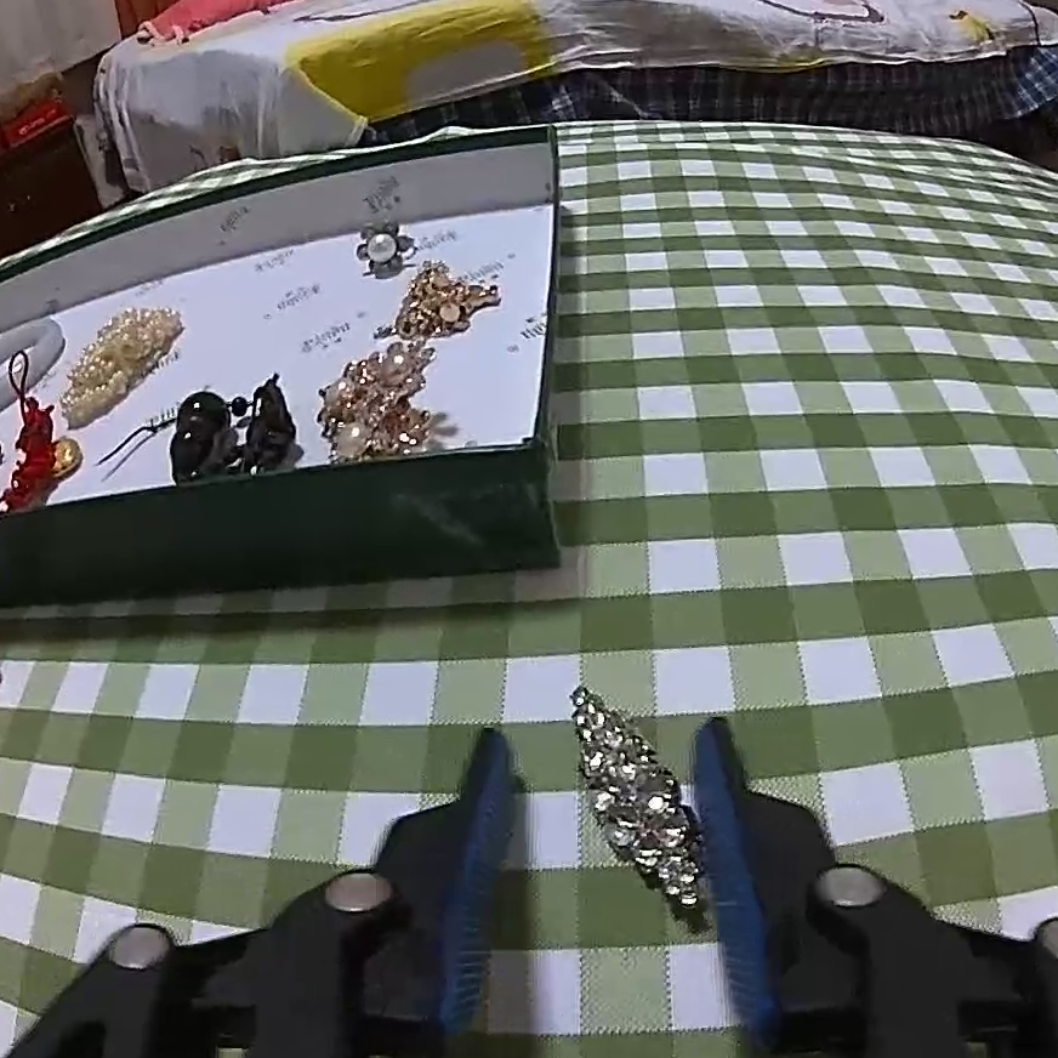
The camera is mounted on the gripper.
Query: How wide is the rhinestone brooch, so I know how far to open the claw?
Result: Around 1.5 centimetres.
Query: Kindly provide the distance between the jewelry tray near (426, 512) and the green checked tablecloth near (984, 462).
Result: Around 13.9 centimetres.
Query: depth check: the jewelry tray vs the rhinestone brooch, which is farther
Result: The jewelry tray.
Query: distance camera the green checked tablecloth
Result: Around 17.4 centimetres.
